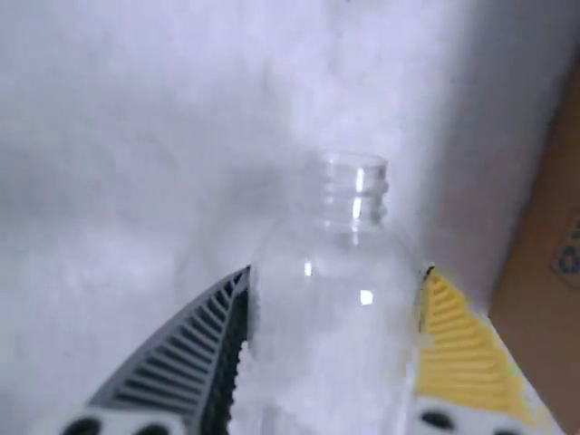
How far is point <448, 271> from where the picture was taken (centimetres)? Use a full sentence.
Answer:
Seen from the camera, point <448, 271> lies at a depth of 15 centimetres.
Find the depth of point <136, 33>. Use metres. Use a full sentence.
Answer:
The distance between the lens and point <136, 33> is 0.12 metres.
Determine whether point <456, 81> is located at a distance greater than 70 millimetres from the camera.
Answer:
yes
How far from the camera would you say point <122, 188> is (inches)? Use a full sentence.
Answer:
The camera is separated from point <122, 188> by 5 inches.
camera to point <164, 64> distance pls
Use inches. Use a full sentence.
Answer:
Along the camera's viewing axis, point <164, 64> is 5 inches out.
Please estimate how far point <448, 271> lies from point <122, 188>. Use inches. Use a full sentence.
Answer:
The straight-line distance between point <448, 271> and point <122, 188> is 5 inches.
